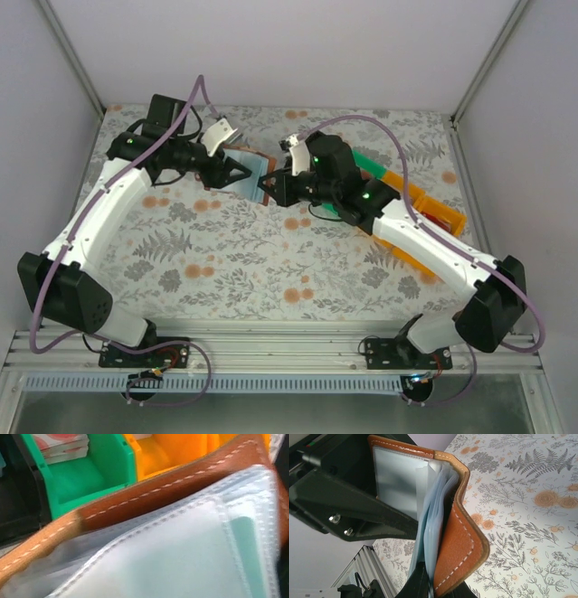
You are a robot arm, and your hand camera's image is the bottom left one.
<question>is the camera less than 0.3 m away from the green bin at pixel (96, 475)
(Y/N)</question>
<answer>N</answer>
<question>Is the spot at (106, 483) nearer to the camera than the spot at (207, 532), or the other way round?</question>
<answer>spot at (207, 532)</answer>
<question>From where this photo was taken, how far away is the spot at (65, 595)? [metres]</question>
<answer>0.069</answer>
